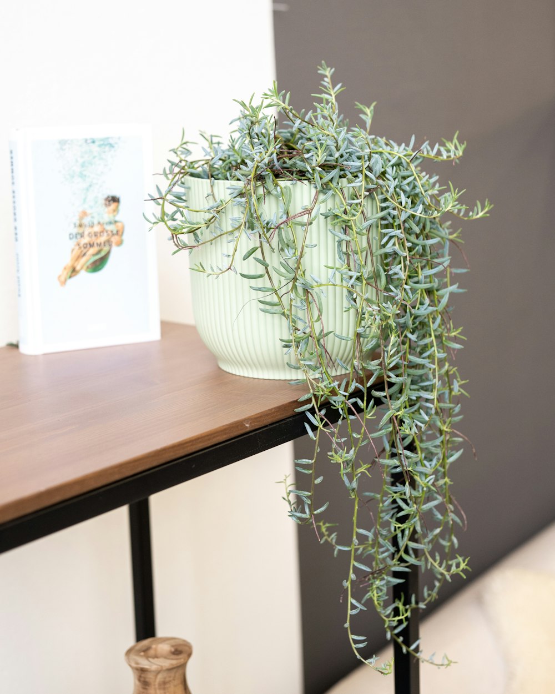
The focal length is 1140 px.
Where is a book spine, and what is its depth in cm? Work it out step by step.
Location: (20, 246)
Endpoints: (14, 137), (26, 352)
Size in the image = √((26 − 14)² + (352 − 137)²) = 215 px
Physical size ≈ 19.7 cm
Distance from the camera = focal length × physical size / size in the image = 1140 × 19.7 / 215 = 104.5 cm
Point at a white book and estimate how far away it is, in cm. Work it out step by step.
Location: (83, 237)
Endpoints: (79, 127), (87, 346)
Size in the image = √((87 − 79)² + (346 − 127)²) = 219 px
Physical size ≈ 20.5 cm
Distance from the camera = focal length × physical size / size in the image = 1140 × 20.5 / 219 = 106.7 cm
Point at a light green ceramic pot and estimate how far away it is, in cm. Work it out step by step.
Location: (241, 304)
Endpoints: (232, 183), (275, 377)
Size in the image = √((275 − 232)² + (377 − 183)²) = 199 px
Physical size ≈ 16.5 cm
Distance from the camera = focal length × physical size / size in the image = 1140 × 16.5 / 199 = 94.5 cm
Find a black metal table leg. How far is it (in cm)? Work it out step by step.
Location: (141, 568)
Endpoints: (139, 500), (144, 638)
Size in the image = √((144 − 139)² + (638 − 500)²) = 138 px
Physical size ≈ 14.3 cm
Distance from the camera = focal length × physical size / size in the image = 1140 × 14.3 / 138 = 118.1 cm
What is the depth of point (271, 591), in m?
1.454
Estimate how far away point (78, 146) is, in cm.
105.1
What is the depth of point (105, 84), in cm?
117.8
